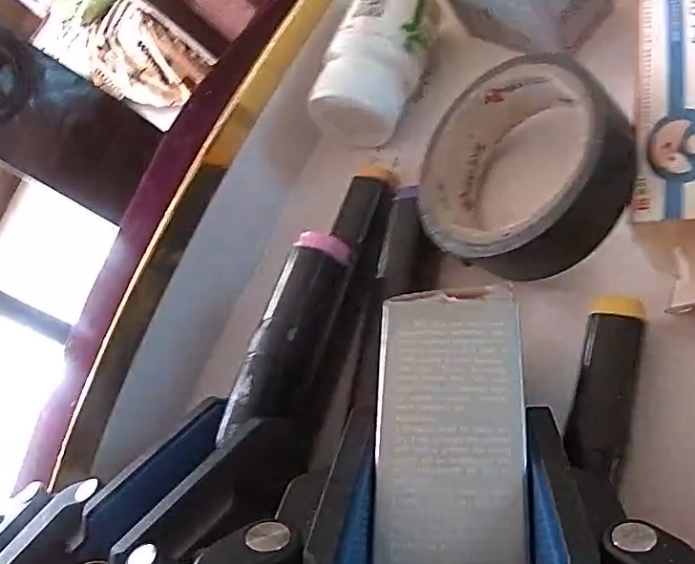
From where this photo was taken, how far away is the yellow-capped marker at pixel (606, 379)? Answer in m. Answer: approx. 0.12 m
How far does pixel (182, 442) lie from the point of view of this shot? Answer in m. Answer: approx. 0.14 m
